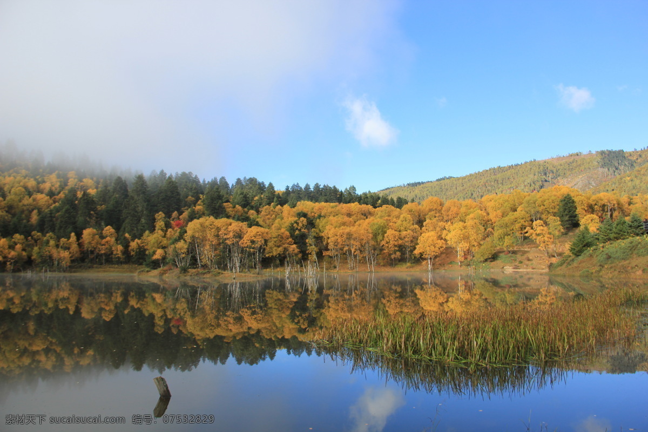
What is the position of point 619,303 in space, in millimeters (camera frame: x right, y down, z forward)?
(17690, 5251, 22141)

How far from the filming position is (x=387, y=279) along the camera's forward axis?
199 ft

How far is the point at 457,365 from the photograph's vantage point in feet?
39.9

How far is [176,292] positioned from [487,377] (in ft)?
132

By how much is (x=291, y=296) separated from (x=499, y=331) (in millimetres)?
27087

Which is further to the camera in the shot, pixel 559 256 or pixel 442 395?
pixel 559 256

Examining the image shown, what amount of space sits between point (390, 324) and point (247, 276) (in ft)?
191

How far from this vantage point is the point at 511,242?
77.1 meters

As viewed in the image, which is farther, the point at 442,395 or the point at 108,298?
the point at 108,298

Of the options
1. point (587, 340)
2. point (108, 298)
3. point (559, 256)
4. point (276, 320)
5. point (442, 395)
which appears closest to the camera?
point (442, 395)

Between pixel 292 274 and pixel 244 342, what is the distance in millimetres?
60276

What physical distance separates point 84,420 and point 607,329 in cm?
1817

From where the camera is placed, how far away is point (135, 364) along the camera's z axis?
1439 centimetres

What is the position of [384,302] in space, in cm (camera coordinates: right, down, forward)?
(492, 698, 2997)

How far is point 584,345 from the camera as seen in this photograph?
43.7 feet

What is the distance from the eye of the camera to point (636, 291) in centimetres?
2552

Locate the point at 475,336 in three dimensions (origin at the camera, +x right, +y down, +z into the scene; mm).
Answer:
(5187, 4115, 12672)

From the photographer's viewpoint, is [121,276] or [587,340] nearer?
[587,340]

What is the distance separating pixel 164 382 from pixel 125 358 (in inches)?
230

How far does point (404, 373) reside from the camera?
473 inches

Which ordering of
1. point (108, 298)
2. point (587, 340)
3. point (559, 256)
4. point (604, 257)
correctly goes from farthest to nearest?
point (559, 256)
point (604, 257)
point (108, 298)
point (587, 340)

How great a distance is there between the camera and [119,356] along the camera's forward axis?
15.6m

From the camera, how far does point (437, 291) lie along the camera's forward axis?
3850 centimetres
